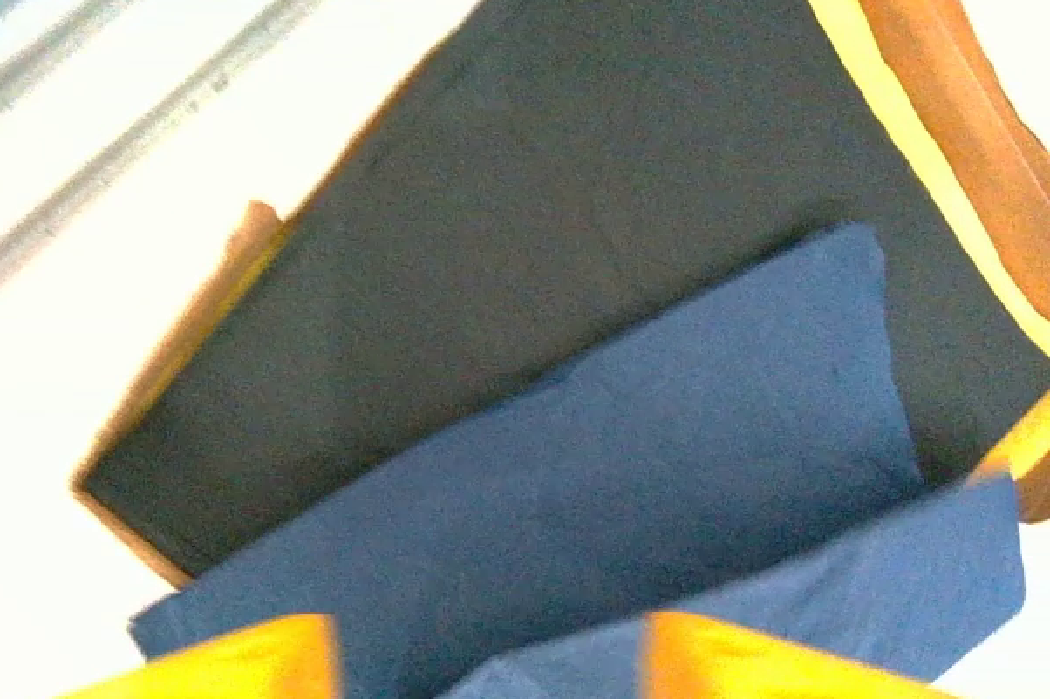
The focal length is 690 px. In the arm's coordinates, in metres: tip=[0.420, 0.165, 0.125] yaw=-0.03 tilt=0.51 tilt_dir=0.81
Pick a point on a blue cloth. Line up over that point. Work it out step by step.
Blue cloth: pixel (947, 562)
Spot straight below the gripper: (388, 531)
Error right in the picture ≈ 0.154 m
Error up in the picture ≈ -0.021 m
Picture right, in the arm's axes = (cos(yaw), sin(yaw)) = (cos(-0.03), sin(-0.03)) = (1.000, -0.030)
Picture up, in the arm's axes = (-sin(yaw), cos(yaw)) = (0.030, 1.000)
Move = error right × picture right + error up × picture up = 0.154 × (1.000, -0.030) + (-0.021) × (0.030, 1.000) = (0.153, -0.026) m
Target = tip + move = (0.420, 0.165) + (0.153, -0.026) = (0.573, 0.139) m
Length of the move = √(0.153² + (-0.026)²) = 0.155 m
Lined up before moving (within 0.02 m)? 0.155 ≥ 0.02, so no
